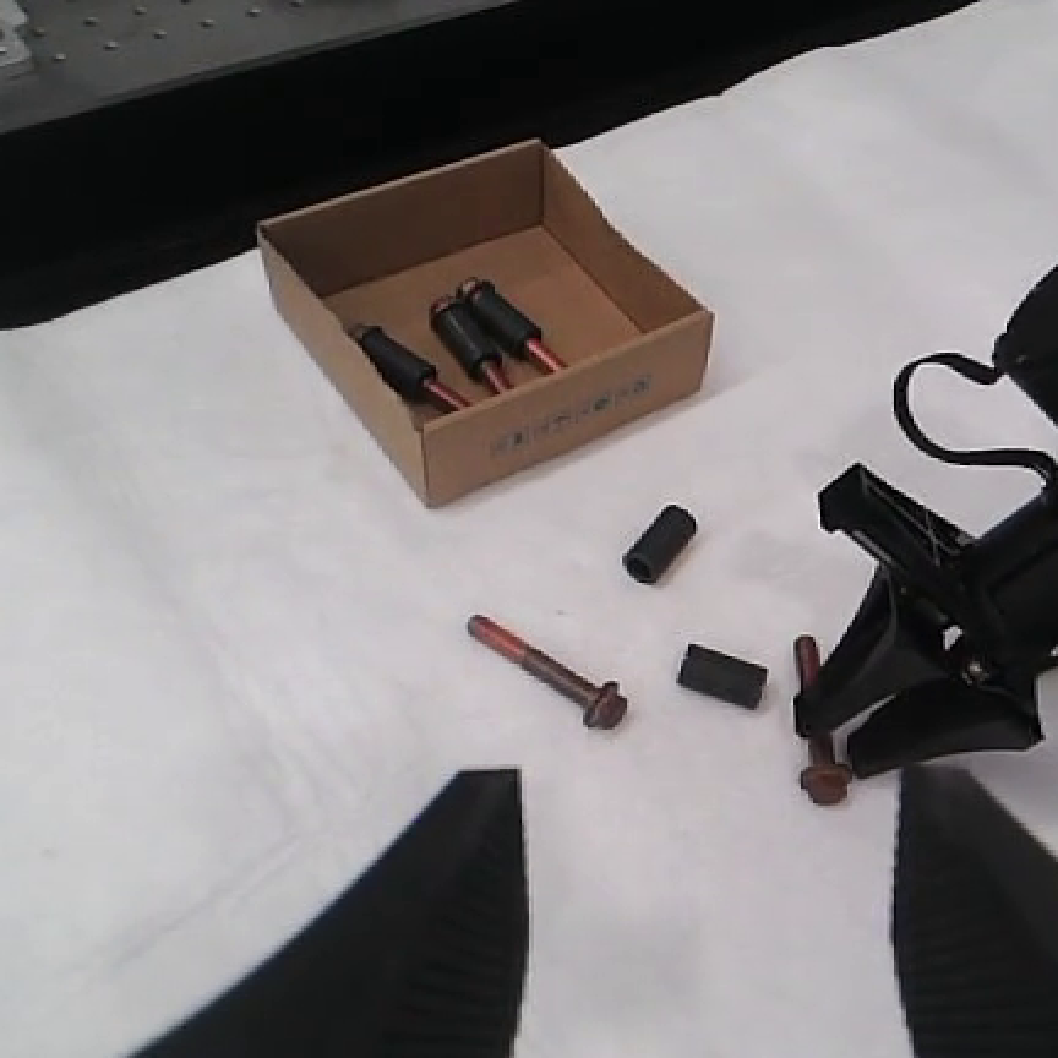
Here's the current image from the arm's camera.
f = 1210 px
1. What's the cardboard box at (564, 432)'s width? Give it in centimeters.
~16.1 centimeters
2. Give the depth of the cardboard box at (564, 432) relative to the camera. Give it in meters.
~0.552 meters
